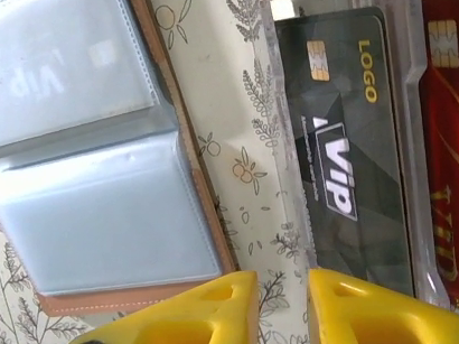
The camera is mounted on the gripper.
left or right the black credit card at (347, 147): Right
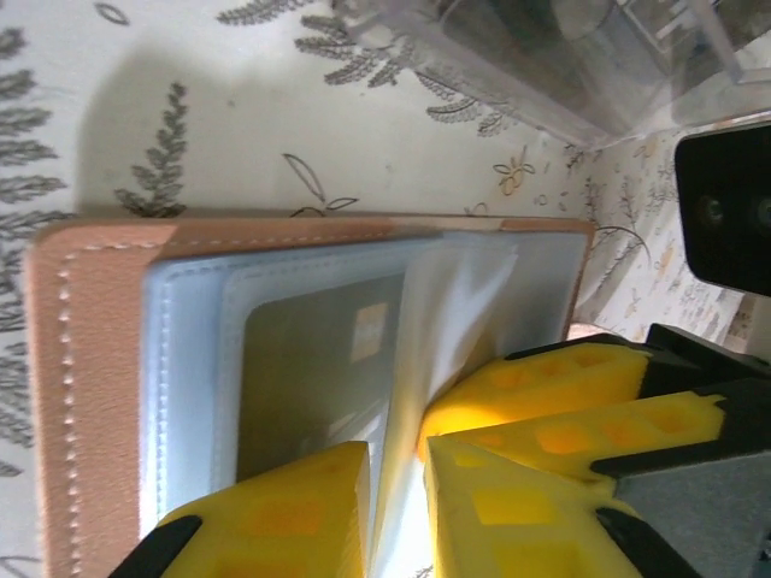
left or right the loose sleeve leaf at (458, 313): Right
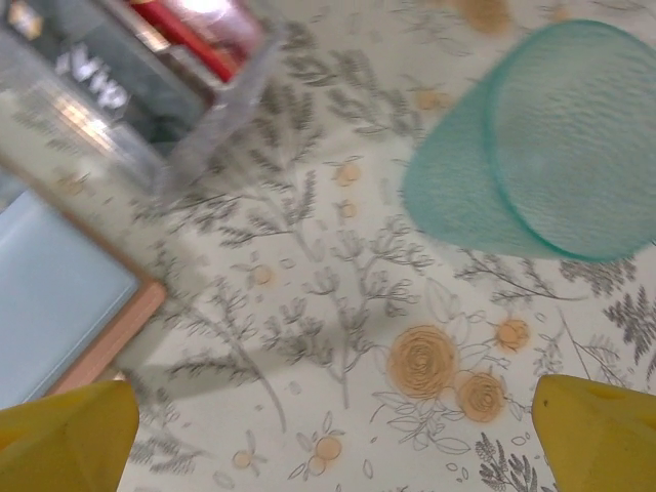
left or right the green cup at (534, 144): Right
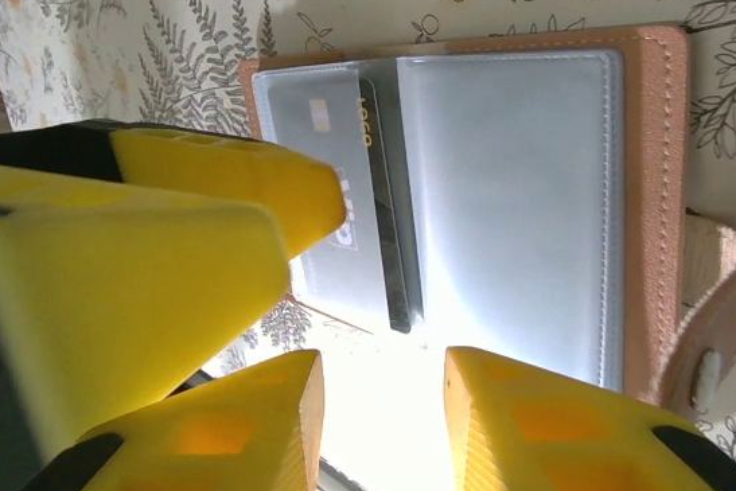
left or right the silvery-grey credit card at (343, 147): Left
